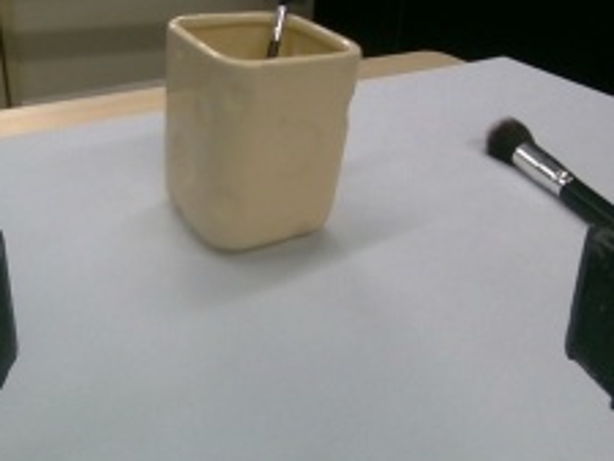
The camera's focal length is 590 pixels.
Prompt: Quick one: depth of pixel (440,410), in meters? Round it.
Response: 0.25 m

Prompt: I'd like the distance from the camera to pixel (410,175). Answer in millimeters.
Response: 430 mm

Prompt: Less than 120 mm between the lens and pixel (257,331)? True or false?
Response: false

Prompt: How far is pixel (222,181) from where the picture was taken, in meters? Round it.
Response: 0.29 m

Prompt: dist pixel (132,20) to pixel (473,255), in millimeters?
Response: 1438 mm

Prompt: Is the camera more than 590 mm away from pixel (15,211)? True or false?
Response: false

